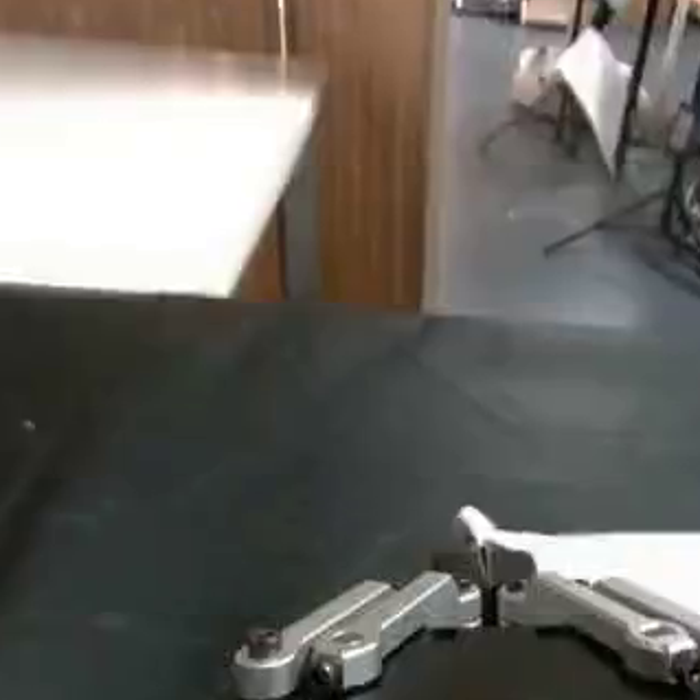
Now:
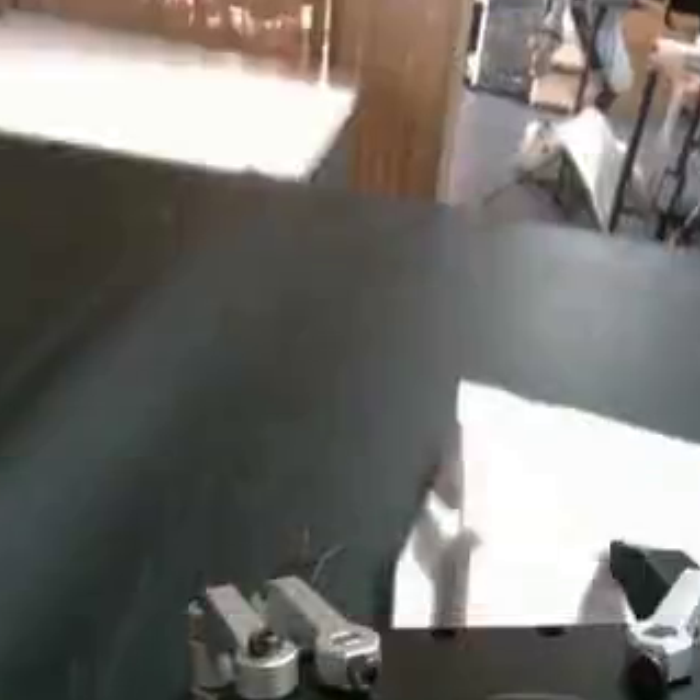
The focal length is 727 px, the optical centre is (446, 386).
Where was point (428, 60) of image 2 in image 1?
[409, 46]
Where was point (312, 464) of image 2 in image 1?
out of view
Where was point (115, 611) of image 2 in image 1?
out of view
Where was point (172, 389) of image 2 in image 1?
out of view
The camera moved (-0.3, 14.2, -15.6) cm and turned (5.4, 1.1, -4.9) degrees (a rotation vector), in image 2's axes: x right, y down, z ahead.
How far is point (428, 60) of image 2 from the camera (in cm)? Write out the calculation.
Match in image 1: (409, 46)
Lens distortion: small
With the camera's turn undone = (409, 46) rotated by (-5.4, -1.1, 4.9) degrees = (422, 124)
Parallax in y = 124 − 60 = 64 px
Pixels from centre = 124 − 386 = -262 px
Depth = (focal length × move down − pixels from centre × move ahead) / parallax = (727 × 14.2 − (-262) × (-15.6)) / 64 = (10323.4 − 4087.2) / 64 = 6236.2 / 64 = 97.4 cm
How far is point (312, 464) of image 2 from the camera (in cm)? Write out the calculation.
Match in image 1: out of view, so can't triangulate
Depth ≈ 27.9 cm
